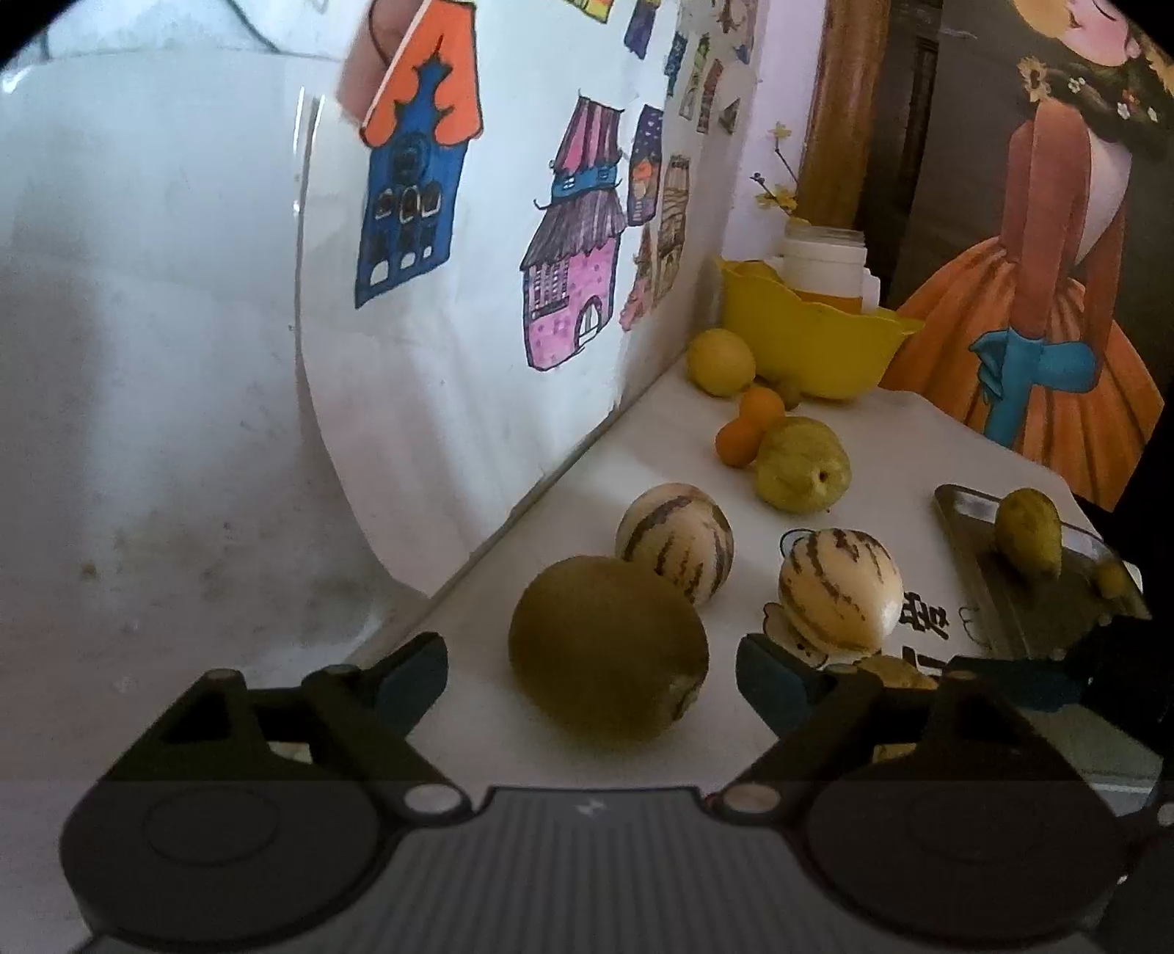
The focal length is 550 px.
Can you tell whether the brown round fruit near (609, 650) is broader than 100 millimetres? No
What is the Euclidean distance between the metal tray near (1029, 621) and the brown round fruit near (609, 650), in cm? Approx. 28 centimetres
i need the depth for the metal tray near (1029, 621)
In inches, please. Approx. 10 inches
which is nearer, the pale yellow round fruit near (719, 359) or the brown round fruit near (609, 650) The brown round fruit
